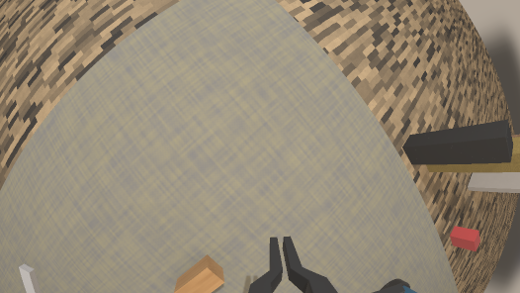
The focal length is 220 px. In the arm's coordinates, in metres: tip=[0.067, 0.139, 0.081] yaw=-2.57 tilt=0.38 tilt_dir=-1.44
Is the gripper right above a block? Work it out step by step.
Block: pixel (199, 281)
Spot straight below the gripper: (249, 205)
Gap right in the picture ~ -0.059 m
Gap up in the picture ~ -0.075 m
Picture right, in the arm's axes = (cos(yaw), sin(yaw)) = (cos(-2.57), sin(-2.57)) = (-0.841, -0.541)
Picture up, in the arm's axes = (-sin(yaw), cos(yaw)) = (0.541, -0.841)
Move = gap right * picture right + gap up * picture up = -0.059 * (-0.841, -0.541) + (-0.075) * (0.541, -0.841) = (0.009, 0.095) m
Goal = tip + move = (0.067, 0.139) + (0.009, 0.095) = (0.076, 0.234) m
Length of the move = sqrt(0.009**2 + 0.095**2) = 0.095 m
Lined up (within 0.02 m)? 0.095 >= 0.02, so no
